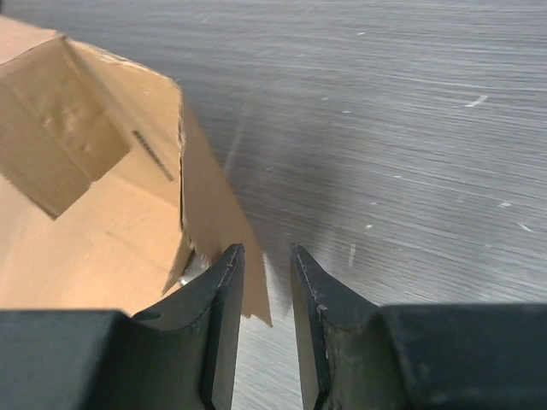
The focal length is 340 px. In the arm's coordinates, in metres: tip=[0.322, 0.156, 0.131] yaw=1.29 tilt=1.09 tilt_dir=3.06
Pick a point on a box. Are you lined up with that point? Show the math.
Box: pixel (114, 187)
Where the gripper would land, going straight down: (322, 256)
Error right in the image ≈ -0.208 m
Error up in the image ≈ 0.073 m
Image right, in the arm's axes = (cos(yaw), sin(yaw)) = (cos(1.29), sin(1.29)) = (0.277, 0.961)
Image up, in the arm's axes = (-sin(yaw), cos(yaw)) = (-0.961, 0.277)
Move = error right · image right + error up · image up = -0.208 · (0.277, 0.961) + 0.073 · (-0.961, 0.277) = (-0.128, -0.180) m
Target = tip + move = (0.322, 0.156) + (-0.128, -0.180) = (0.194, -0.024) m
Distance to move = √((-0.128)² + (-0.180)²) = 0.221 m
Lined up (within 0.02 m)? 0.221 ≥ 0.02, so no
